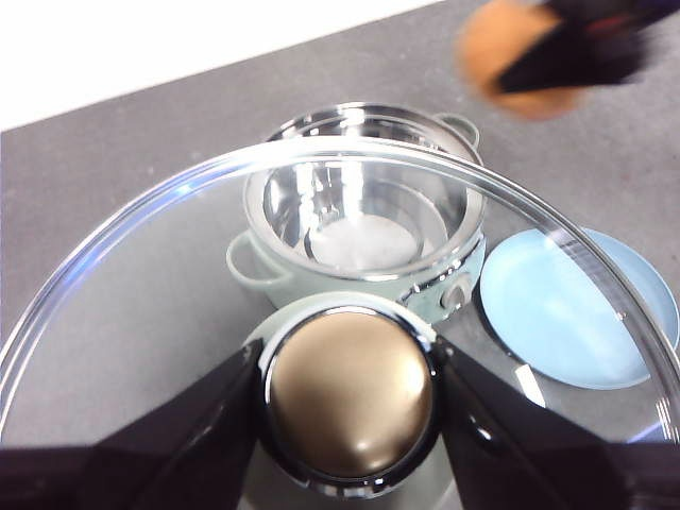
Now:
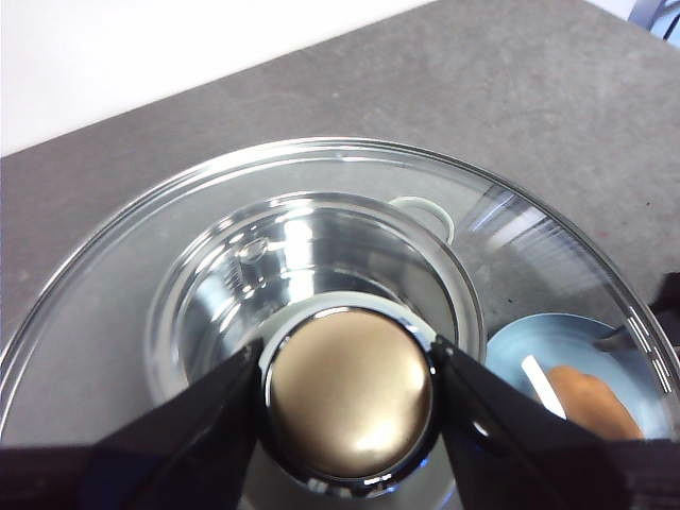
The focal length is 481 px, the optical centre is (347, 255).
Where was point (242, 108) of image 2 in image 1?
[323, 64]
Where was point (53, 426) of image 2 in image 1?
[164, 270]
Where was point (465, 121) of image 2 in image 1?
hidden
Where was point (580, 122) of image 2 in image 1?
[623, 88]
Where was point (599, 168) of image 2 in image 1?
[634, 125]
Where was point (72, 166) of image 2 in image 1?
[187, 99]
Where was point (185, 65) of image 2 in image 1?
[280, 26]
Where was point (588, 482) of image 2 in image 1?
on the gripper
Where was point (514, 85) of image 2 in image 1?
hidden
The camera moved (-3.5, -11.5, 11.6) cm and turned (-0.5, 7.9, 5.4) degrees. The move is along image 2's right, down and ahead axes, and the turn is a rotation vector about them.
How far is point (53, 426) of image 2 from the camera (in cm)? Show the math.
Match in image 1: (164, 270)
Lens distortion: small
With the camera's turn undone = (164, 270) rotated by (0.5, -7.9, -5.4) degrees = (86, 288)
Disparity in y = 288 - 426 = -138 px
Pixels from centre = 288 - 255 = 33 px
Depth = (focal length × move down - pixels from centre × move ahead) / disparity = (481 × (-11.5) - 33 × 11.6) / (-138) = (-5531.5 - 382.8) / (-138) = -5914.3 / (-138) = 42.9 cm
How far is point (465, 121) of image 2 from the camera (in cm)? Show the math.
Match in image 1: hidden, so can't triangulate
Depth ≈ 69.1 cm
